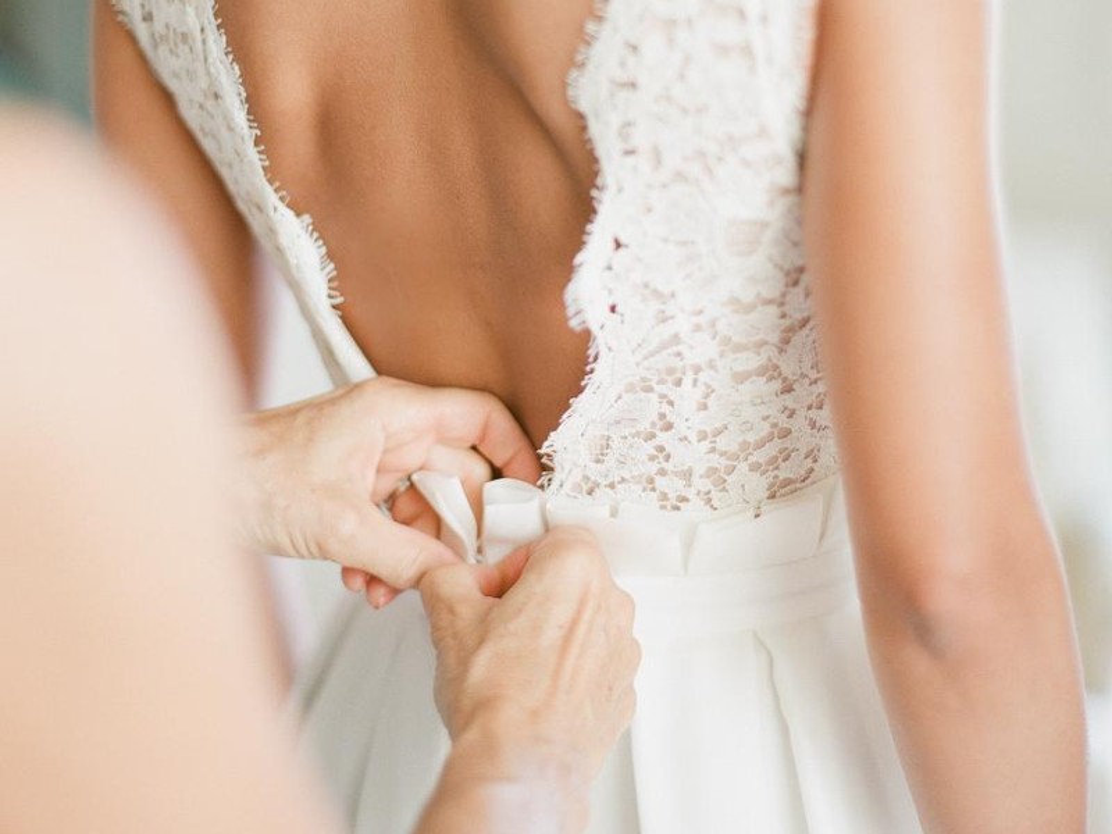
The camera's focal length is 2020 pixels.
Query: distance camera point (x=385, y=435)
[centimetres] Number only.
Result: 101.8
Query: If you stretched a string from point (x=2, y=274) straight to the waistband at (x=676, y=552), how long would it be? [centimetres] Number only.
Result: 43.5
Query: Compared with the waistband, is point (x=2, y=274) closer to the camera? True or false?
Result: true
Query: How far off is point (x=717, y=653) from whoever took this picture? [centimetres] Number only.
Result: 99.7
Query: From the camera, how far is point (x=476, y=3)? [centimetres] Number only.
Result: 87.4
